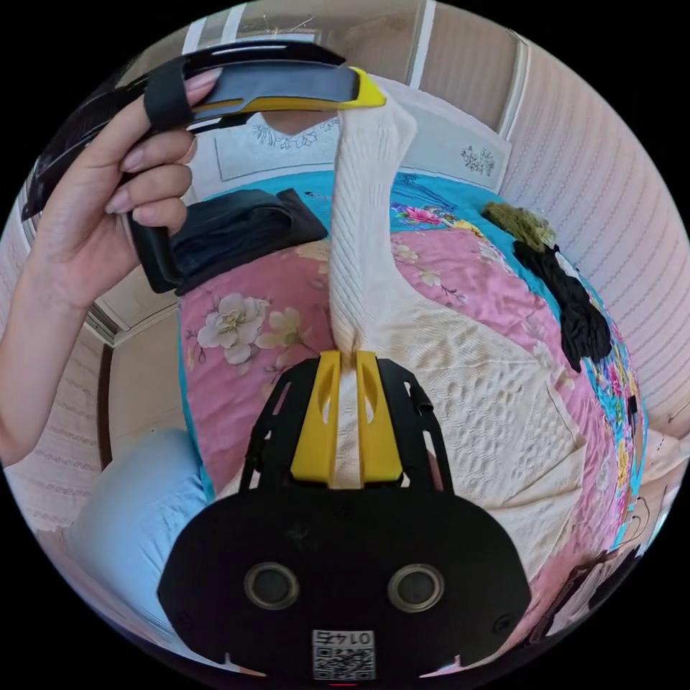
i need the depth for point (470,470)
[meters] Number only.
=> 0.255
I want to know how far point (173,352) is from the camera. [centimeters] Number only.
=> 103.9
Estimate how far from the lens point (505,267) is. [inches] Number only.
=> 21.9
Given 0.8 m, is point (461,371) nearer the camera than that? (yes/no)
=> Yes
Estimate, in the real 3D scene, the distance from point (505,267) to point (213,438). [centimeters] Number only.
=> 94.9
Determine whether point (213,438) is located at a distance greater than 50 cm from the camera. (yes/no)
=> No
